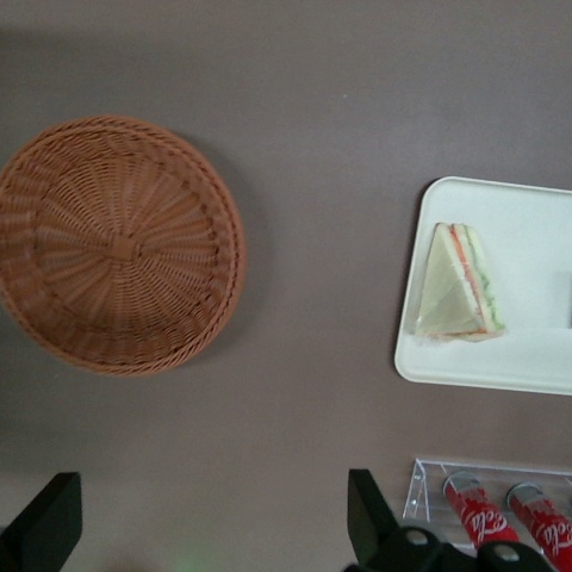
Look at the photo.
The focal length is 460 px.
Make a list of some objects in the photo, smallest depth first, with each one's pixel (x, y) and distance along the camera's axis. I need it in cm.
sandwich: [458, 297]; 56.5 cm
red soda can: [482, 521]; 56.9 cm

